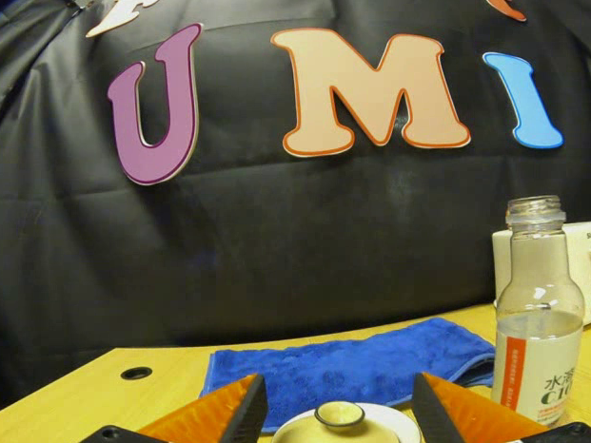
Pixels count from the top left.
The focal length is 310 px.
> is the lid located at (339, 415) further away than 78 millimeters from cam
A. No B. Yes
B. Yes
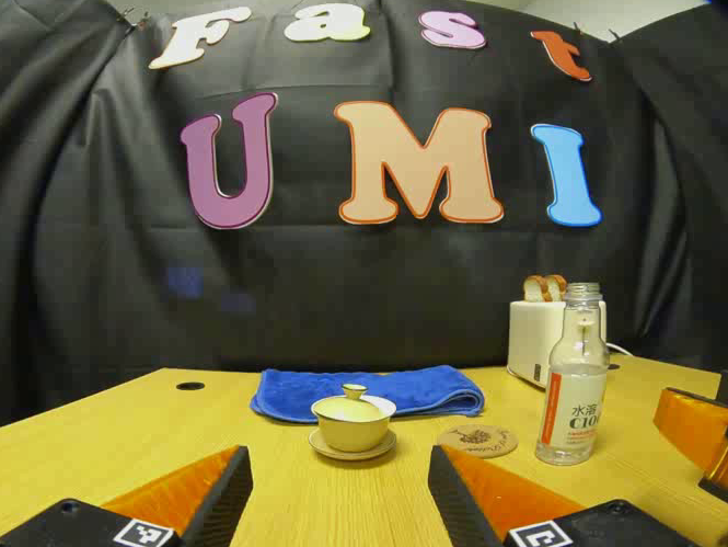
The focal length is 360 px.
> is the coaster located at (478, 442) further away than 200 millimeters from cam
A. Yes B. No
A. Yes
